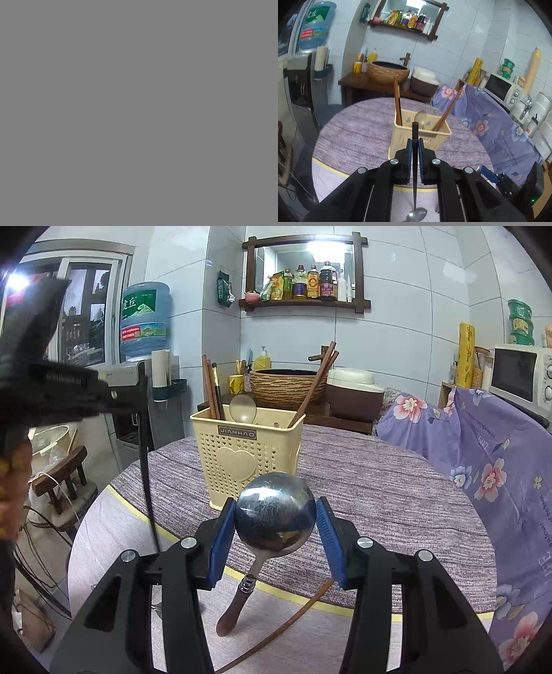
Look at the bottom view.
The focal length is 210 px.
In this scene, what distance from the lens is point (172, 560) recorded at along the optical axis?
6.3 cm

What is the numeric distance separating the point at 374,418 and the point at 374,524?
0.573 meters

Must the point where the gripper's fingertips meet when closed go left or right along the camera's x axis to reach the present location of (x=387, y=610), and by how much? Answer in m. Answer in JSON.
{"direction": "right", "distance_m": 0.031}

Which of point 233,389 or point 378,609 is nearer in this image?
point 378,609

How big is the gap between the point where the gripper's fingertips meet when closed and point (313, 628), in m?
0.154

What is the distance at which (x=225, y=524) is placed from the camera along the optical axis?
0.094 meters

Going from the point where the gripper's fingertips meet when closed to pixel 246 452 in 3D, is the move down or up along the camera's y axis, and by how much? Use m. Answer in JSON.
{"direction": "up", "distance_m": 0.032}

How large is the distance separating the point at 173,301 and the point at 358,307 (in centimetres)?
99.7

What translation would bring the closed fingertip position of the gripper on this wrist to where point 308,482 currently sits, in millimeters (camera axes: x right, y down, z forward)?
(58, 28, 270)

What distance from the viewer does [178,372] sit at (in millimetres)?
989

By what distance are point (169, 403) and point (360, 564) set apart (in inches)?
43.32

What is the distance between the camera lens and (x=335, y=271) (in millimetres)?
812

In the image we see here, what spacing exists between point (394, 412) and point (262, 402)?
1.881 feet

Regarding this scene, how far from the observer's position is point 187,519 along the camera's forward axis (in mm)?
298

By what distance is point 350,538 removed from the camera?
0.261 ft

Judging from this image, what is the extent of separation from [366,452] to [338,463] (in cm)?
10.8

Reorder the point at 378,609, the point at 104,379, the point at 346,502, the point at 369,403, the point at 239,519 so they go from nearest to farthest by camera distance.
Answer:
the point at 378,609
the point at 239,519
the point at 346,502
the point at 369,403
the point at 104,379

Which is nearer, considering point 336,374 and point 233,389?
point 336,374

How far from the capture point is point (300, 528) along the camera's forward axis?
10.9 centimetres

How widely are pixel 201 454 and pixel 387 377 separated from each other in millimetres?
1150

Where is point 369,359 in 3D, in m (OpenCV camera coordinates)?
(0.529, -0.505, 1.050)

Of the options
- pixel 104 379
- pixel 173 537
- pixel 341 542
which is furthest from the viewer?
pixel 104 379

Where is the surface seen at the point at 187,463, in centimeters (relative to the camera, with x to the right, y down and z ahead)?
(-20.5, 3.3, 45.8)

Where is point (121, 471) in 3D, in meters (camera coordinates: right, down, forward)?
(-0.943, 0.140, 1.034)

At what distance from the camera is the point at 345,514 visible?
318 millimetres

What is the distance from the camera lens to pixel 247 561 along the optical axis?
0.780 feet

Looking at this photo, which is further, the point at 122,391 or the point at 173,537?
the point at 173,537
